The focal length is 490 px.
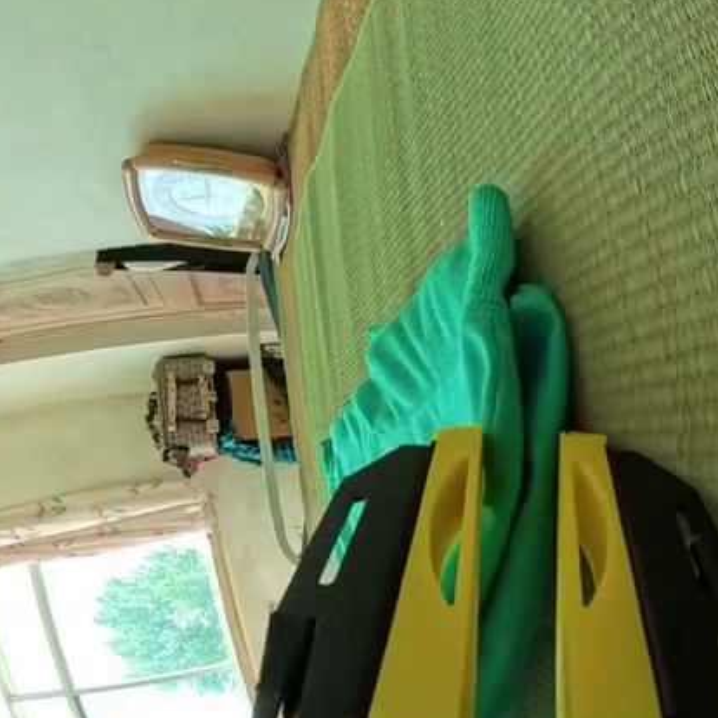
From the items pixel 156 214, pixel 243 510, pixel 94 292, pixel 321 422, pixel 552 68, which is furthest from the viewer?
pixel 243 510

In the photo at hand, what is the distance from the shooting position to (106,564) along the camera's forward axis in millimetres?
3274

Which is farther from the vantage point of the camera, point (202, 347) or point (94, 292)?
point (202, 347)

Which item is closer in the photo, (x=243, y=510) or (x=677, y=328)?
(x=677, y=328)

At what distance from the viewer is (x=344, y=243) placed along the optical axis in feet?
1.925

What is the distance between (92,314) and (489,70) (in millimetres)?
2346

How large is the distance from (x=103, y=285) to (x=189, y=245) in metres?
0.641

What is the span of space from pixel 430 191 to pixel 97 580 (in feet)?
12.893

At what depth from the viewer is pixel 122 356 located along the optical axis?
2569 mm

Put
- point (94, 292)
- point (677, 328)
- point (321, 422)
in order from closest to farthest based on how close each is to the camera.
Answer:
point (677, 328)
point (321, 422)
point (94, 292)

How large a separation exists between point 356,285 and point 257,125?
27.09 inches

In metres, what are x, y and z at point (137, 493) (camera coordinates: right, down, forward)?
(-1.552, 0.832, 3.214)

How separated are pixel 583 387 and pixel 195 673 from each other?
4137 millimetres

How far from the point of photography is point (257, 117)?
100.4cm

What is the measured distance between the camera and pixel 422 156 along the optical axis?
0.334m

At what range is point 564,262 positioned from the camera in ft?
0.597

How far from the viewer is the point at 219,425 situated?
275.0 cm

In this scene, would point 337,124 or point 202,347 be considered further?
point 202,347

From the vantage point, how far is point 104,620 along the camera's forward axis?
3.227 m

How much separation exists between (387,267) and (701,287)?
1.057 feet

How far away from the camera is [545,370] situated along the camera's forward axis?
0.169m

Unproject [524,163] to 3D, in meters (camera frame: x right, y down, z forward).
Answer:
(0.069, -0.091, 0.208)

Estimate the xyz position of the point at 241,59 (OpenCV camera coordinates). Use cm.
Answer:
(-24.7, -54.4, 84.1)
